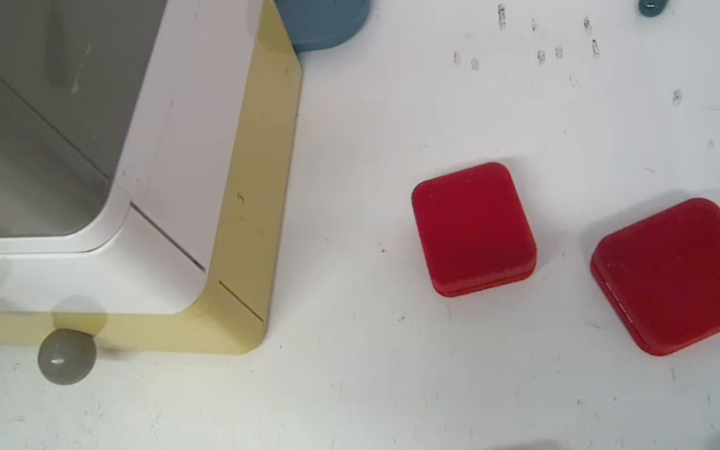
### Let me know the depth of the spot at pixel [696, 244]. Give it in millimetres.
about 261 mm

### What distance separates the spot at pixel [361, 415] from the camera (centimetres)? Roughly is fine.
about 27 cm

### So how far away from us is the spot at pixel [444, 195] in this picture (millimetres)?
about 290 mm

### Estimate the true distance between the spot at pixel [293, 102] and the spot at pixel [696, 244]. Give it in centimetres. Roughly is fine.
about 23 cm

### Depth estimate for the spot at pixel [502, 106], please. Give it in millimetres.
about 331 mm

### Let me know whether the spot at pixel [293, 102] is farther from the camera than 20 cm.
yep

